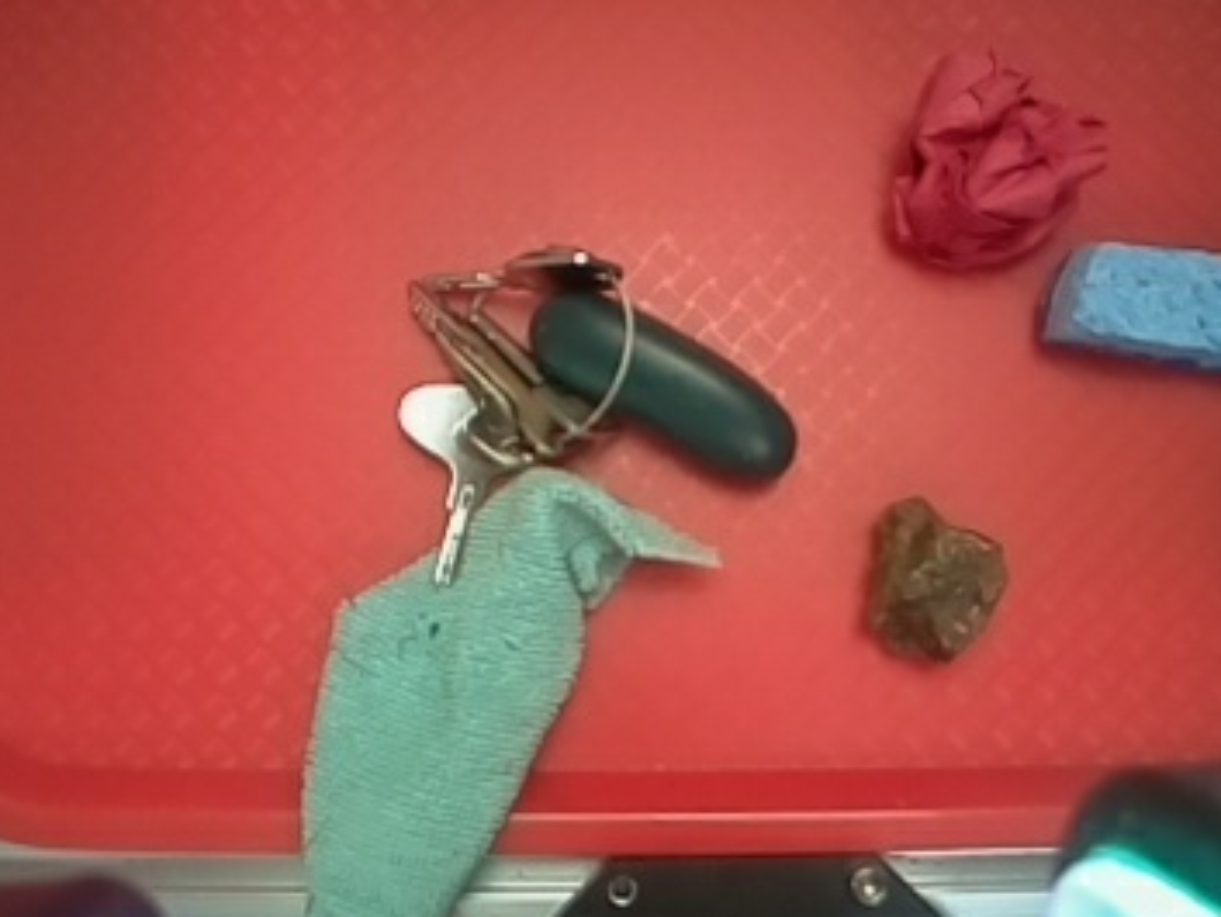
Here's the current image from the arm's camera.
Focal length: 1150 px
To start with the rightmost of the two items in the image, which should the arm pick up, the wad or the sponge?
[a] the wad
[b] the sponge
b

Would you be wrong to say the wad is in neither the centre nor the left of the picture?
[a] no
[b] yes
a

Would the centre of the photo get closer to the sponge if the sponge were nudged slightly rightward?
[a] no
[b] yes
a

